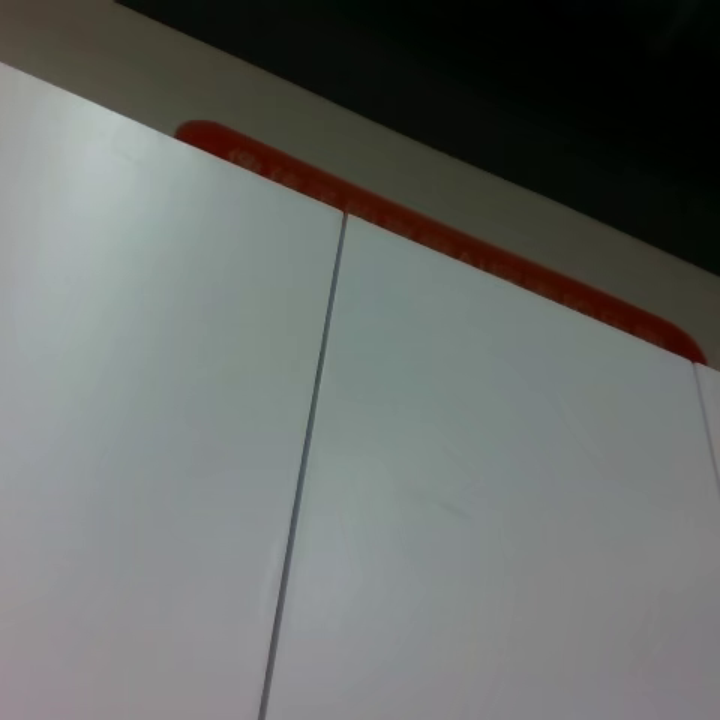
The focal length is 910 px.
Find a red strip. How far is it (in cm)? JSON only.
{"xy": [605, 306], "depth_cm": 190.3}
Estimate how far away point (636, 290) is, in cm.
200.3
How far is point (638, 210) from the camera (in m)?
2.09
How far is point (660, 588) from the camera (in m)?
0.71
